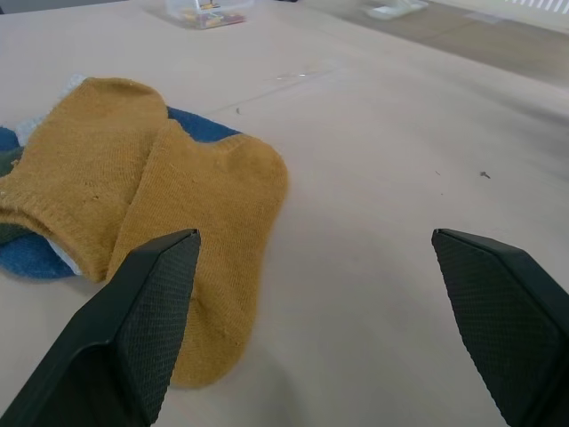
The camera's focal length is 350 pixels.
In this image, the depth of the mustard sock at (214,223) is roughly 172mm.
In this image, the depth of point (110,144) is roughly 179mm.
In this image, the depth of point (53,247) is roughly 155mm.
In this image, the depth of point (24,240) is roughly 164mm.
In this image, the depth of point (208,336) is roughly 136mm.
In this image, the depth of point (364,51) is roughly 423mm.
